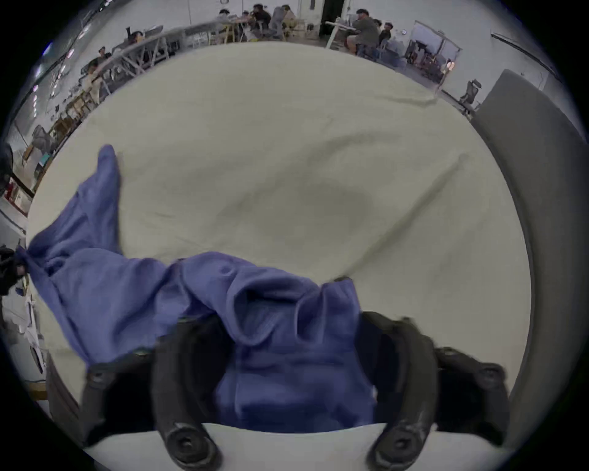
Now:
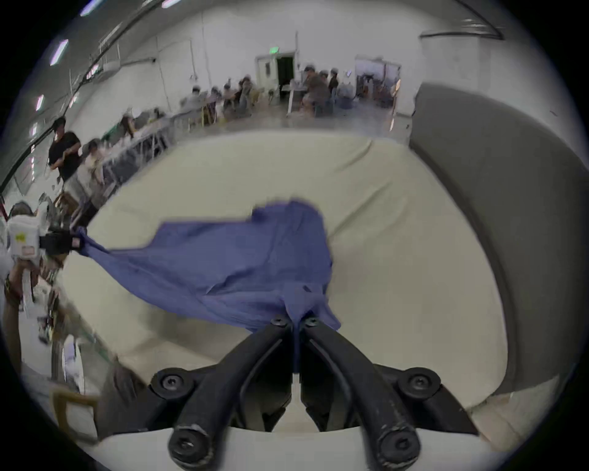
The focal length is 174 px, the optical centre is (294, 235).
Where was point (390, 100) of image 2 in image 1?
[438, 75]
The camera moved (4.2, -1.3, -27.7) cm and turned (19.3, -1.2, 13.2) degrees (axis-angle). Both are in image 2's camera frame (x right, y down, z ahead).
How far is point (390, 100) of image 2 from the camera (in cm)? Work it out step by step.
Match in image 1: (438, 75)
Lens distortion: too large to triangulate
Depth by eye ≈ 475.6 cm
